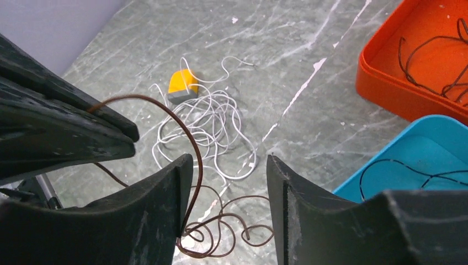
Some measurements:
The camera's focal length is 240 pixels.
If this photo were flipped top-to-bottom, on which side of centre would the teal bin located at 429,148 be: left or right? Right.
Does a rightward nudge carry the teal bin located at 429,148 toward the centre or away from the centre of the image? Away from the centre.
Does moving the orange tray located at 423,19 to the image centre require increasing its x-coordinate? No.
Reading the photo right to left like a line of Arabic text, do you come to the orange tray located at 423,19 after or before the photo's centre? Before.
